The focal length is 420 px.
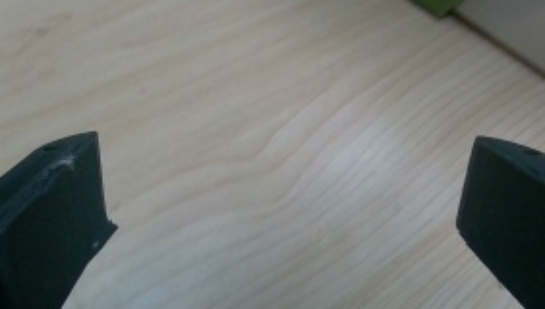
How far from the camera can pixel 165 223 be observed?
179mm

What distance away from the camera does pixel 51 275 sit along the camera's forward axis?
0.071 metres

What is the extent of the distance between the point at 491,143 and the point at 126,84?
18.8cm

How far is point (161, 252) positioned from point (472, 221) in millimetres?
122

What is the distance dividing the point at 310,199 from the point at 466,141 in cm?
7.9

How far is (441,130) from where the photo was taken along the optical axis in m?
0.204

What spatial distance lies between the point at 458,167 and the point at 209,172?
0.367 feet

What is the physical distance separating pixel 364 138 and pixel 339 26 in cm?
8.1

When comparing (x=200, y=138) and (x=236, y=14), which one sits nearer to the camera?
(x=200, y=138)

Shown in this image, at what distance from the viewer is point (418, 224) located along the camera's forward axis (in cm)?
17.8

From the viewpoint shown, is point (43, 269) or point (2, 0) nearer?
point (43, 269)

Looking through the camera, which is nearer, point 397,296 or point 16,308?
point 16,308

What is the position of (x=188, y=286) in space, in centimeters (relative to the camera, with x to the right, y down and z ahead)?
(-3.3, 5.2, 16.4)

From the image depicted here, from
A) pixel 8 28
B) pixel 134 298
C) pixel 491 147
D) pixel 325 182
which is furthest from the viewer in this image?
pixel 8 28

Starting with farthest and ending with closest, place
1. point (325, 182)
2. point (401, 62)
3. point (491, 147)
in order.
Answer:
point (401, 62) → point (325, 182) → point (491, 147)

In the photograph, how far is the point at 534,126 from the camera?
8.06 inches

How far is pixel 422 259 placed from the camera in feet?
0.558

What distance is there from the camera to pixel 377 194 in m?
0.186

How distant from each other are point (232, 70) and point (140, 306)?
0.421 feet

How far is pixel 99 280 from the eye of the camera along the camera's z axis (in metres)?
0.166

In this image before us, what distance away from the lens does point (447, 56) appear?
0.231 meters

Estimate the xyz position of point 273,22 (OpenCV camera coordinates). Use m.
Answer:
(0.000, -0.079, 0.250)

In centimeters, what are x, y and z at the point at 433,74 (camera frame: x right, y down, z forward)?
(8.4, -4.2, 22.4)
